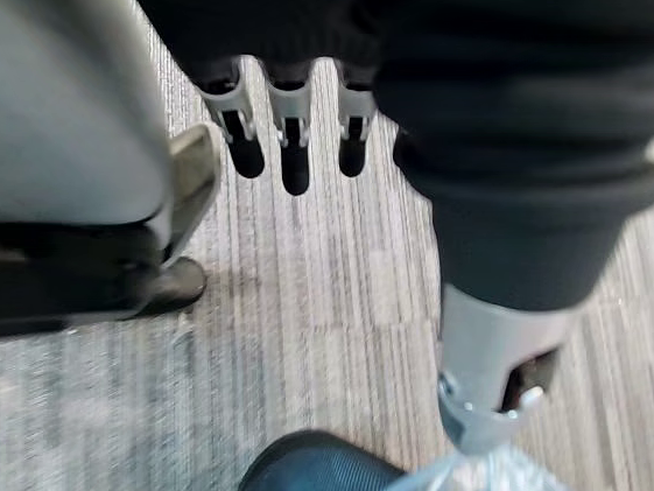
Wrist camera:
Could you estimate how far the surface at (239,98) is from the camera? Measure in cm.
It's 13.5 centimetres away.
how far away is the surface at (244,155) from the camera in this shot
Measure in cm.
I'd estimate 17.7 centimetres.
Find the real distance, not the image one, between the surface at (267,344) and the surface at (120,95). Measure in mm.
Roughly 379 millimetres.
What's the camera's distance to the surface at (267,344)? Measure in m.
Roughly 0.422 metres.
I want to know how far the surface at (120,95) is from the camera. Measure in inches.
It's 3.0 inches away.
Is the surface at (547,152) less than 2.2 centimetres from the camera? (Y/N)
N
